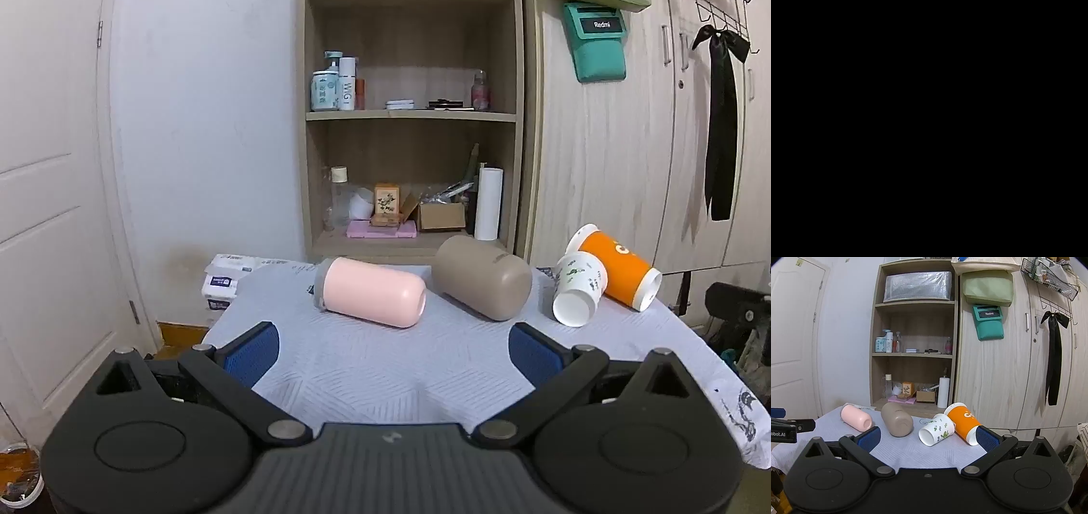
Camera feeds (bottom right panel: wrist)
The longest visible dimension of the white floral paper cup at 936,429 is 10.0 centimeters.
The width of the white floral paper cup at 936,429 is 5.9 centimeters.
